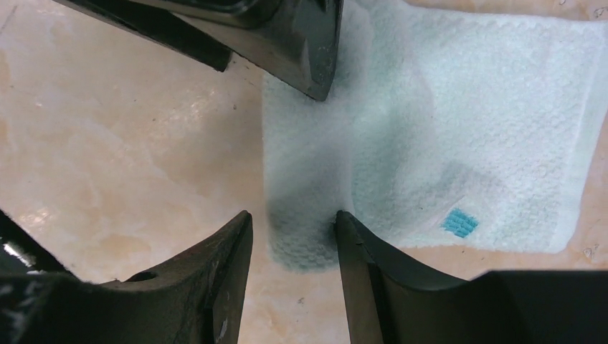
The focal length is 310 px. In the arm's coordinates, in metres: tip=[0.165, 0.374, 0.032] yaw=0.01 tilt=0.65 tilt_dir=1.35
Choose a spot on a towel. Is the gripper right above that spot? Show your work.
Towel: at (442, 147)
Where the gripper would land: (294, 213)
Gap right in the image ≈ 0.075 m
Gap up in the image ≈ 0.032 m
Image right, in the arm's axes = (cos(yaw), sin(yaw)) = (cos(0.01), sin(0.01)) = (1.000, 0.010)
Image up, in the arm's axes = (-sin(yaw), cos(yaw)) = (-0.010, 1.000)
Move = gap right · image right + gap up · image up = 0.075 · (1.000, 0.010) + 0.032 · (-0.010, 1.000) = (0.075, 0.033) m
Goal = tip + move = (0.165, 0.374) + (0.075, 0.033) = (0.240, 0.407) m
Distance to move = √(0.075² + 0.033²) = 0.082 m
Lined up (within 0.02 m)? 0.082 ≥ 0.02, so no
